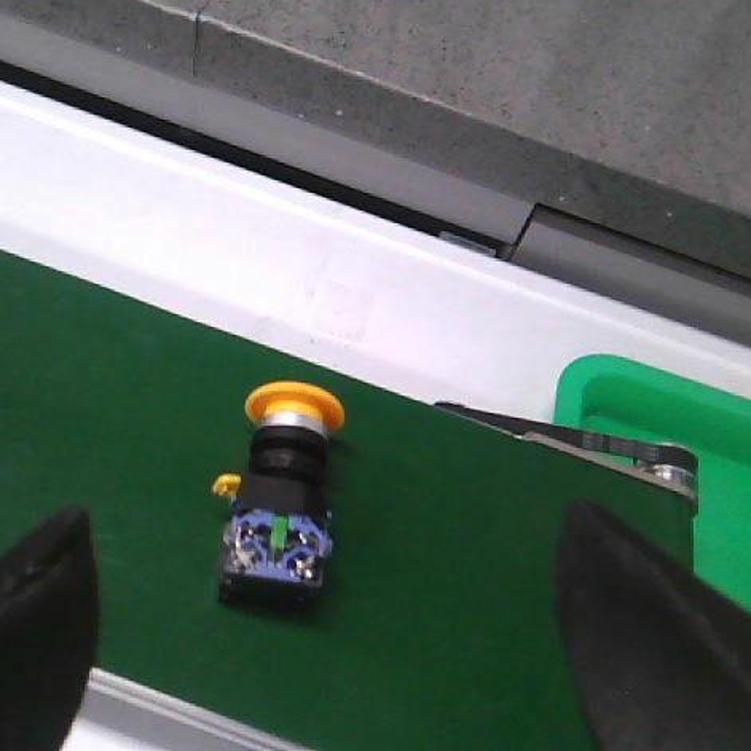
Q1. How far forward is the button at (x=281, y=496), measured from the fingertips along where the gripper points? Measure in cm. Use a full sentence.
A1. In the pointing direction, the distance still to close between the jaws and the button at (x=281, y=496) is 14.0 cm.

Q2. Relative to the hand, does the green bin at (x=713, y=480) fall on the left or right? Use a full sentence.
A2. The green bin at (x=713, y=480) is positioned to the gripper's right.

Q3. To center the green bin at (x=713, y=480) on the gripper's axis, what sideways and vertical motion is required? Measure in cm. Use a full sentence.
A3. The alignment correction needed for the green bin at (x=713, y=480) in the tool frame is 20.5 cm right and 14.6 cm down.

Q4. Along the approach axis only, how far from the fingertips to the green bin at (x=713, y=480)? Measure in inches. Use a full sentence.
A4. The forward offset of the green bin at (x=713, y=480) from the gripper's fingertips along the tool axis is 11.1 in.

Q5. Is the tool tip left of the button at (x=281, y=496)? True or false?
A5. false

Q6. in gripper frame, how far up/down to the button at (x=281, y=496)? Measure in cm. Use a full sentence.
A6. The TCP, moving up or down in the gripper's own frame to center on the button at (x=281, y=496), needs to go 7.3 cm down.

